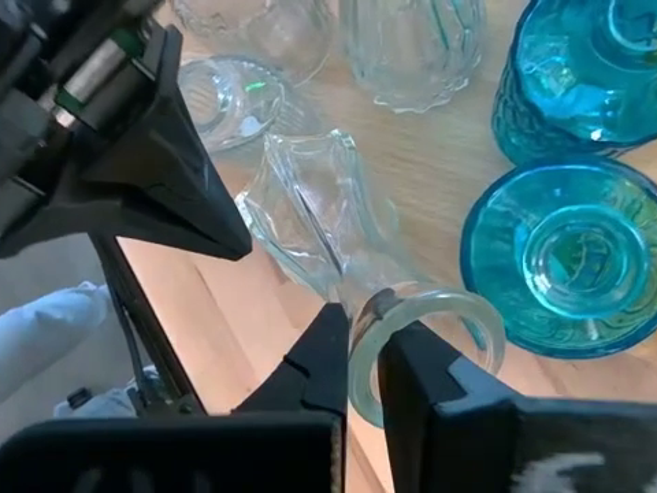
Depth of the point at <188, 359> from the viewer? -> 33.6 centimetres
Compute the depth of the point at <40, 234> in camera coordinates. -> 12.8 centimetres
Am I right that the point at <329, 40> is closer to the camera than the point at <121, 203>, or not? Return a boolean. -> False
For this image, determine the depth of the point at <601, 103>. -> 13.9 centimetres
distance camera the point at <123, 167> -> 12.5 centimetres
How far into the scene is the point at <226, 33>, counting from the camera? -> 27.3 centimetres
